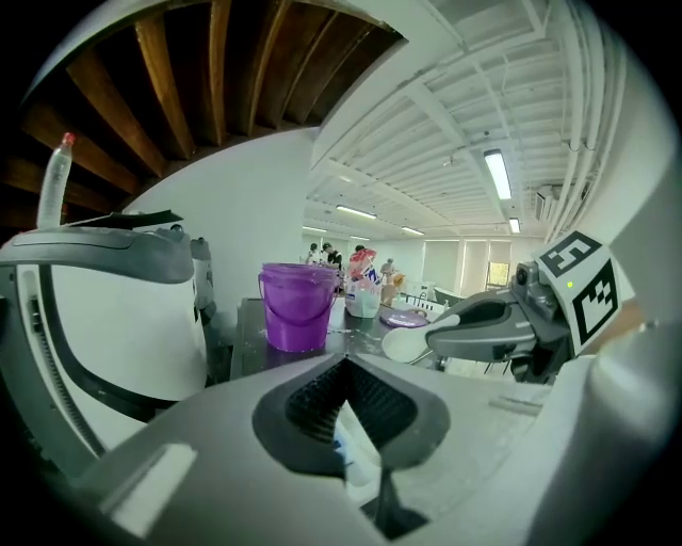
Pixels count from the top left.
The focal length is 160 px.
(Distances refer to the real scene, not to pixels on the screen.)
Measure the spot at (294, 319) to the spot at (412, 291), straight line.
584 centimetres
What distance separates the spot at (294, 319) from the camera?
28 centimetres
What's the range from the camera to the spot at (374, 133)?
154 centimetres
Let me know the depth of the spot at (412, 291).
548 centimetres
